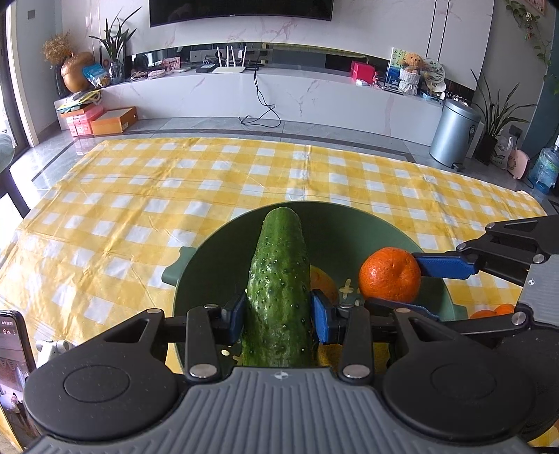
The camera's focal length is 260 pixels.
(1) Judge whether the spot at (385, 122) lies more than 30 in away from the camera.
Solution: yes
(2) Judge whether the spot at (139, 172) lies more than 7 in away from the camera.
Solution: yes
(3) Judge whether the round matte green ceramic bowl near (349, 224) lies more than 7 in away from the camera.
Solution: yes
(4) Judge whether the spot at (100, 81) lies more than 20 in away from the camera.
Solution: yes
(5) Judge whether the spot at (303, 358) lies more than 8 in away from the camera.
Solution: no
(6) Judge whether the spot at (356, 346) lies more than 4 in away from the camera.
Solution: no
